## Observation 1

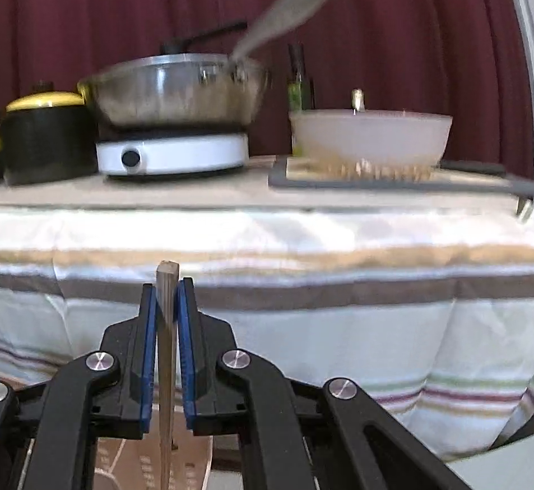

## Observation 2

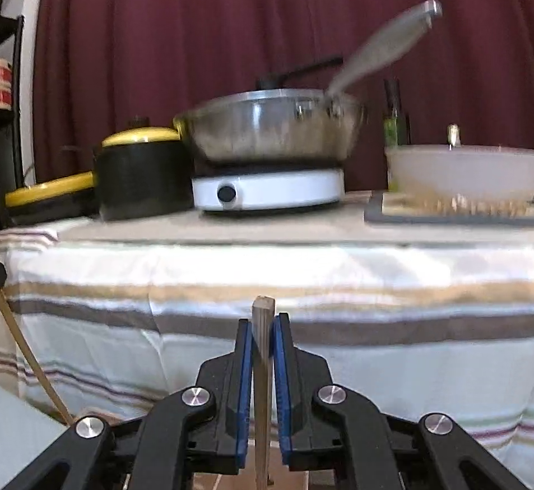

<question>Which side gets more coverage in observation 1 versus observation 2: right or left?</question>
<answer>Right</answer>
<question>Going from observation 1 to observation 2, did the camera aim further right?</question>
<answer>No</answer>
